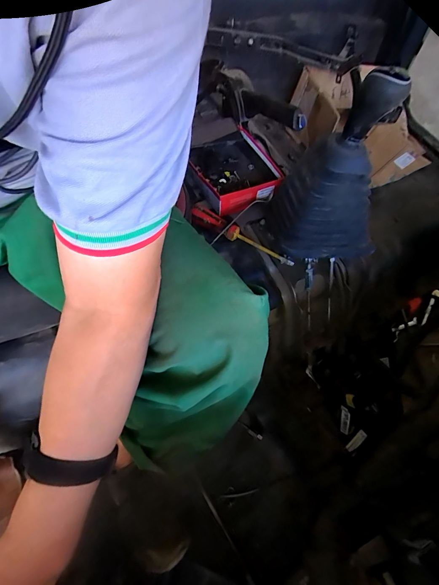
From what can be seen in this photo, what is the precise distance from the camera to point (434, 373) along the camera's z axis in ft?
2.410

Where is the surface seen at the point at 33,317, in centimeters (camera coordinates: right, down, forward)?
(-27.3, 3.6, 43.4)

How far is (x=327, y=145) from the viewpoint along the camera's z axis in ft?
1.371

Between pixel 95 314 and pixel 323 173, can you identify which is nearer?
pixel 95 314

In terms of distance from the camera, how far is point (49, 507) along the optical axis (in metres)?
0.245

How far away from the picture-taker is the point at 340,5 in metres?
0.831

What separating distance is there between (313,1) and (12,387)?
4.081ft

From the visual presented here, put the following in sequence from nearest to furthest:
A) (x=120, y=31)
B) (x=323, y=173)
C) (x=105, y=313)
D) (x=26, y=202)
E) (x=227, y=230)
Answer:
(x=120, y=31), (x=105, y=313), (x=26, y=202), (x=323, y=173), (x=227, y=230)

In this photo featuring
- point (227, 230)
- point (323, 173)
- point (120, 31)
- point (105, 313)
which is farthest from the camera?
point (227, 230)

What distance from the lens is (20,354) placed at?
50.2cm

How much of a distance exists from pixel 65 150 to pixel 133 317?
0.401ft

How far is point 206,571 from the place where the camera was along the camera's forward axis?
48.4cm

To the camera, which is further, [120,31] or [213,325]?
[213,325]

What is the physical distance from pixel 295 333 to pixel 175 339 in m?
0.355

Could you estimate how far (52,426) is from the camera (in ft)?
0.791

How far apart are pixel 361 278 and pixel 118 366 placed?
0.498 meters

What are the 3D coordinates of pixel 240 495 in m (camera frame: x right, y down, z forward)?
(0.040, 0.380, 0.553)

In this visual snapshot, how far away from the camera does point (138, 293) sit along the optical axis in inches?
9.19

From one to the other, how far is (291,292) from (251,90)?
0.449m

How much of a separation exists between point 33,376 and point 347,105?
1038mm

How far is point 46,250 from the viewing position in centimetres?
33.5

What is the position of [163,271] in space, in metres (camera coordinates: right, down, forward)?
(-0.050, -0.019, 0.265)

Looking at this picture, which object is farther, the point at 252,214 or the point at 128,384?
the point at 252,214
